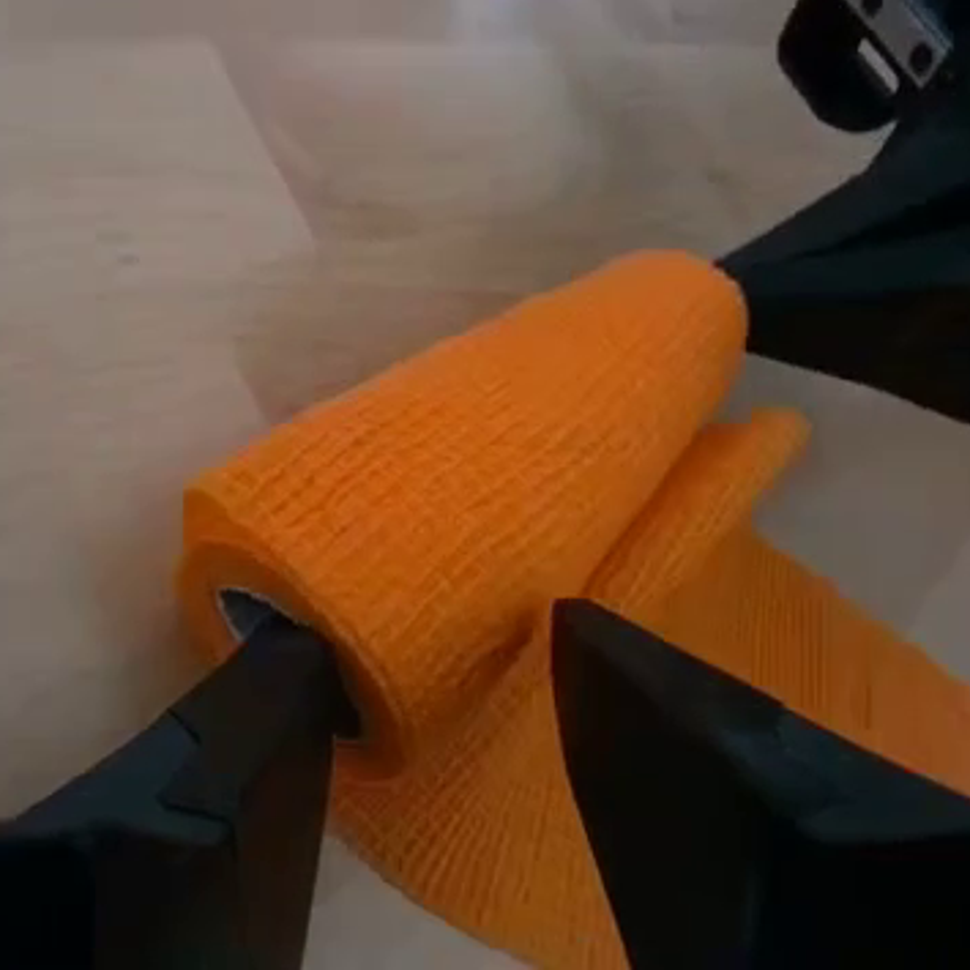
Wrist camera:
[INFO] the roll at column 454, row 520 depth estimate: 11 cm
